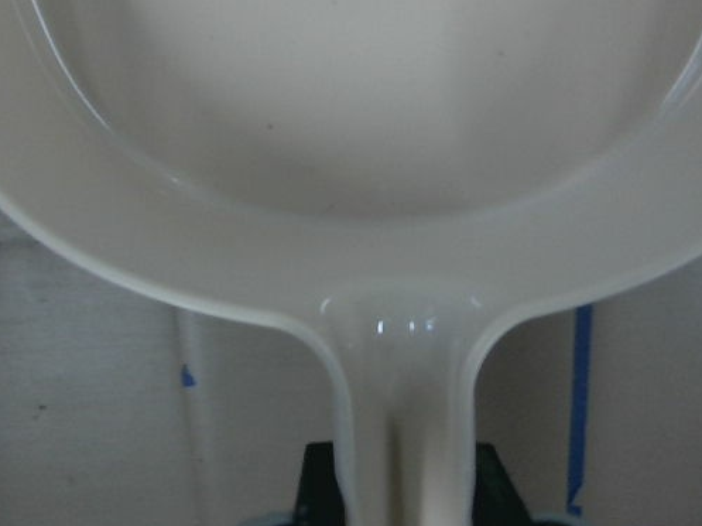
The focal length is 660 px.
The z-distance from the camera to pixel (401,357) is 140 millimetres.
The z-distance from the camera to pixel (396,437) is 136 millimetres.
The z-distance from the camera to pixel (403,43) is 189 millimetres.
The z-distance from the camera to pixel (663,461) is 420 millimetres.
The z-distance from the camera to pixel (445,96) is 192 millimetres.
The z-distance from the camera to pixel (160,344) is 393 millimetres.
